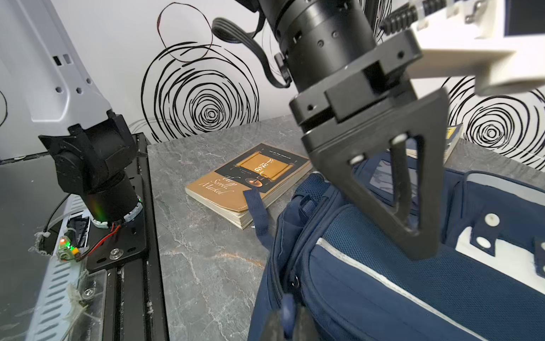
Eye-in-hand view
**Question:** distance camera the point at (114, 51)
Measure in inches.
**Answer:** 22.3 in

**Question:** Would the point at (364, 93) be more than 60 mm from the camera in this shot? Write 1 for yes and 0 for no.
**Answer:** 1

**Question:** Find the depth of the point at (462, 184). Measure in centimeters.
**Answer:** 31.5 cm

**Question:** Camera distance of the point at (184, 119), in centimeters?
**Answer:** 68.6 cm

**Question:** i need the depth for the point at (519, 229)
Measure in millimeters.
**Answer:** 255 mm

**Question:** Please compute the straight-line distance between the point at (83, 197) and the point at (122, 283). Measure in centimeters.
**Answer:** 12.8 cm

